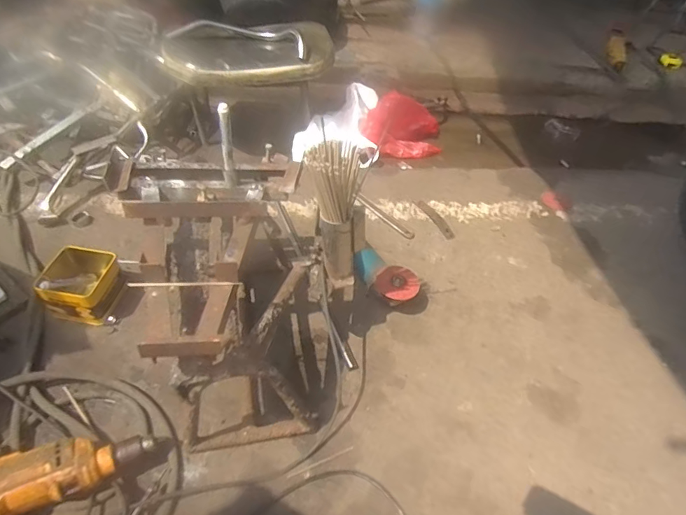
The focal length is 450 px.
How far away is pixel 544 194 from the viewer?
50.61 inches

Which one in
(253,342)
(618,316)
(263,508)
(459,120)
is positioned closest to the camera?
(253,342)

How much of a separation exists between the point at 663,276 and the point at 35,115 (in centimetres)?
167.4

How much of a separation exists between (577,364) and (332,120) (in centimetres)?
95.2

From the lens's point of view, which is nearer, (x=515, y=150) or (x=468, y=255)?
(x=468, y=255)

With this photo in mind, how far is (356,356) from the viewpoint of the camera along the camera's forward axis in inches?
35.09

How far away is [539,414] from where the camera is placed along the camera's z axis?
83.9cm

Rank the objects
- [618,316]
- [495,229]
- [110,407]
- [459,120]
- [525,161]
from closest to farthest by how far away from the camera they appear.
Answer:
[110,407], [618,316], [495,229], [525,161], [459,120]

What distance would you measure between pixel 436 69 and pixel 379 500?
4.847 ft

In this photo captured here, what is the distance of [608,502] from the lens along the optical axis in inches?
29.43

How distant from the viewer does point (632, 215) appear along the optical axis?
4.065 feet

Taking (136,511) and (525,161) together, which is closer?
(136,511)

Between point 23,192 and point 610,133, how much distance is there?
74.21 inches

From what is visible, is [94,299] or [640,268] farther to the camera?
[640,268]

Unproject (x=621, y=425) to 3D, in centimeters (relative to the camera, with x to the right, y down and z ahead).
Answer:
(52.5, 31.6, 84.2)

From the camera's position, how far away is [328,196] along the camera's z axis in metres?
0.63

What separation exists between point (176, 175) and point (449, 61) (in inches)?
50.11

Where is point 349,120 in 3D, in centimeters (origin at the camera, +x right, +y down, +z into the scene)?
(2.1, -43.0, 139.4)

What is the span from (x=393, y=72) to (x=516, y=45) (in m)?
0.55

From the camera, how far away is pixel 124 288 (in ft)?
2.96

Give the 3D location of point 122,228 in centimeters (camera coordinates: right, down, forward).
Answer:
(-52.3, -6.9, 106.1)

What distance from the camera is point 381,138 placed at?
1398mm

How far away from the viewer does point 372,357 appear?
0.89 m
